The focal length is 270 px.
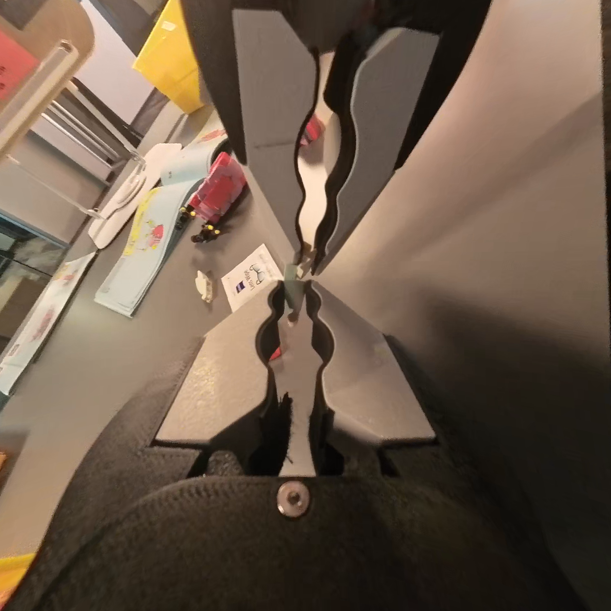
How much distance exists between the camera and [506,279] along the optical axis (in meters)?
0.14

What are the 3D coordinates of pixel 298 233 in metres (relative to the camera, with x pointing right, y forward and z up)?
(-0.004, 0.131, 0.034)

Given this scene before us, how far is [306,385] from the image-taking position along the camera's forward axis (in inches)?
6.28

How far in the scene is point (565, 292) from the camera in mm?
121

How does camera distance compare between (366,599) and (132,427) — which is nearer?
(366,599)

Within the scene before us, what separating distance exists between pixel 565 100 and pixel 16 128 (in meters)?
0.58

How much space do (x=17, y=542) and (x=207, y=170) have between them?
0.41 m

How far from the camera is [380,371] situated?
83 millimetres

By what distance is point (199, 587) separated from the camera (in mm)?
39

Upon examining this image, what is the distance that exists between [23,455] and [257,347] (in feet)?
1.24

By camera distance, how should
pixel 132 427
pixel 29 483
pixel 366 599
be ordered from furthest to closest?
pixel 29 483 > pixel 132 427 > pixel 366 599

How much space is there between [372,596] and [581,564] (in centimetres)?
9.9

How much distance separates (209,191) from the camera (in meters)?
0.27

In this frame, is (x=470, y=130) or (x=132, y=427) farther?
(x=470, y=130)

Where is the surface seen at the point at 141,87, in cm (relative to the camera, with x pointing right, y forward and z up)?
(-247.2, 412.0, 324.2)

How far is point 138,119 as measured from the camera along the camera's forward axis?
13.603 feet

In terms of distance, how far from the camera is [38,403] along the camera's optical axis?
317 millimetres

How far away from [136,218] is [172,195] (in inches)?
3.36

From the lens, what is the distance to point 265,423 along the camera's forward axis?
70mm

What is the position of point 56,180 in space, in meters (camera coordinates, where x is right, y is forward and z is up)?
(-2.911, 3.140, 1.438)

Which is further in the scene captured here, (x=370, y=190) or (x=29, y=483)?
(x=29, y=483)

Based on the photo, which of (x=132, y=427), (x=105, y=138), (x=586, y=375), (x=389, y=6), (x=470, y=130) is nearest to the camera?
(x=132, y=427)

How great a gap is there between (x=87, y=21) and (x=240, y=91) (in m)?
0.55
